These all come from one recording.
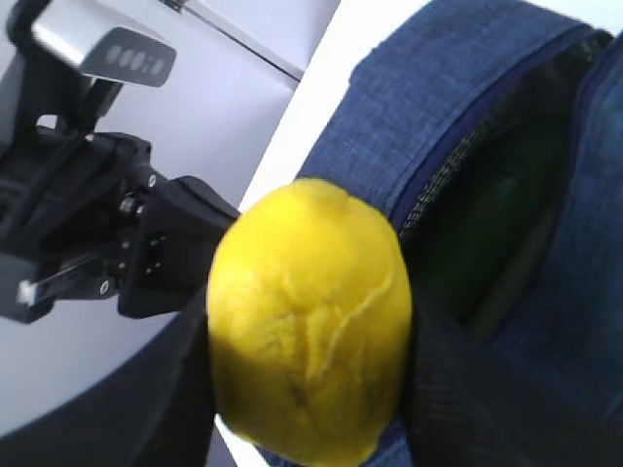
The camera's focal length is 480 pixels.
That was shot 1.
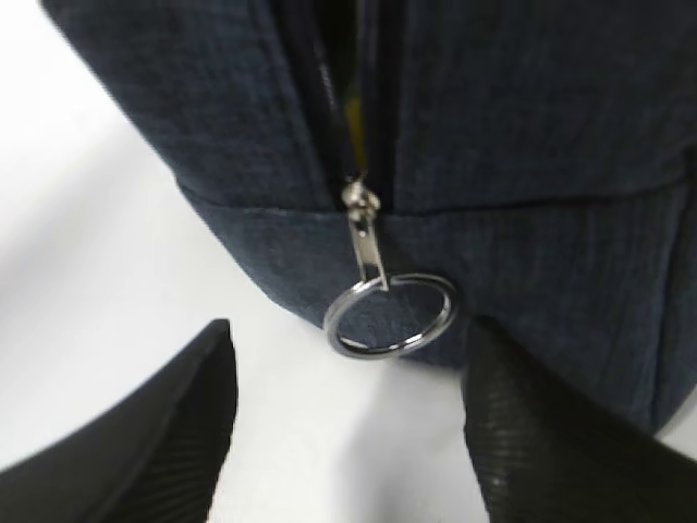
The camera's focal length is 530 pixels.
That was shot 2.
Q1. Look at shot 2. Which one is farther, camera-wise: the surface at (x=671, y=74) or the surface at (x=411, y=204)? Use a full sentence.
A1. Between the surface at (x=671, y=74) and the surface at (x=411, y=204), the one lying at greater depth is the surface at (x=411, y=204).

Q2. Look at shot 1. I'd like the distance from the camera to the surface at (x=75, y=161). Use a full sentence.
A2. The camera depth at the surface at (x=75, y=161) is 8.3 inches.

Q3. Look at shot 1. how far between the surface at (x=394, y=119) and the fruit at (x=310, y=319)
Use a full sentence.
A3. In the real scene, the surface at (x=394, y=119) and the fruit at (x=310, y=319) are separated by 4.2 inches, point to point.

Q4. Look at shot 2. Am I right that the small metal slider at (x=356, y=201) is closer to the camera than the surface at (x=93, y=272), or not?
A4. Yes

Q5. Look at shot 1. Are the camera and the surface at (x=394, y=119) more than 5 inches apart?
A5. Yes

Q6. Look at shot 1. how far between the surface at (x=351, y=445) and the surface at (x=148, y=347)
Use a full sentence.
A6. A straight line from the surface at (x=351, y=445) to the surface at (x=148, y=347) would be 1.8 inches long.

